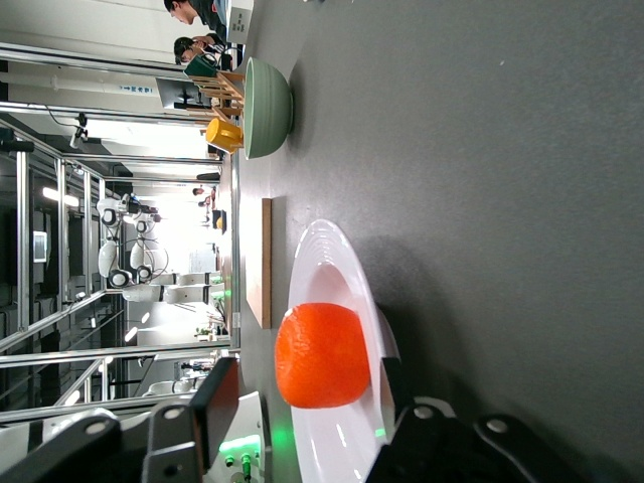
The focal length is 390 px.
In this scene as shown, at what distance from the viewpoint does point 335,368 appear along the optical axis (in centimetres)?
22.7

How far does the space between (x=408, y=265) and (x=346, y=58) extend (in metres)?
0.19

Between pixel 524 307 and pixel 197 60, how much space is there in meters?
1.19

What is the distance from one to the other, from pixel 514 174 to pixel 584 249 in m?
0.04

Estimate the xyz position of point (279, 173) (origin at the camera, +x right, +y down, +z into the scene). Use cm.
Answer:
(-7.3, -10.9, 61.6)

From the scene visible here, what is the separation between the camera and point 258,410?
30.40 inches

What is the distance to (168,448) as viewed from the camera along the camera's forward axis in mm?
97

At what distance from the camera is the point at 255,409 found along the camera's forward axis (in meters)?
0.78

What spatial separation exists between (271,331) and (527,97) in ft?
2.06

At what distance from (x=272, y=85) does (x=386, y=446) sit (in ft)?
1.54

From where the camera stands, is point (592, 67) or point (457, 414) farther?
point (457, 414)

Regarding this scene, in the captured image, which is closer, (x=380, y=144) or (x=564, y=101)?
(x=564, y=101)

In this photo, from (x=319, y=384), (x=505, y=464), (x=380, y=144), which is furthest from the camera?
(x=380, y=144)

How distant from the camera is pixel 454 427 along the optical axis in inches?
4.50

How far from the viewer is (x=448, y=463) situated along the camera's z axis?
102mm

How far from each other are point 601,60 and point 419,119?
0.10 m

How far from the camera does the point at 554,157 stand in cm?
12.5

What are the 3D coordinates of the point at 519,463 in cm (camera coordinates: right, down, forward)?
(4.6, 5.2, 9.1)

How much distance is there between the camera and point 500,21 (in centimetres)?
14.8

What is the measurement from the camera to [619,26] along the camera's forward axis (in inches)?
4.15

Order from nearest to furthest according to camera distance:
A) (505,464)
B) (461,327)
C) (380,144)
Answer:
(505,464), (461,327), (380,144)

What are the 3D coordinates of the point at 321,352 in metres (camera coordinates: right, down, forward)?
(-0.002, 0.064, 0.227)

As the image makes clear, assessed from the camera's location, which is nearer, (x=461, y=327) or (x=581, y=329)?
(x=581, y=329)
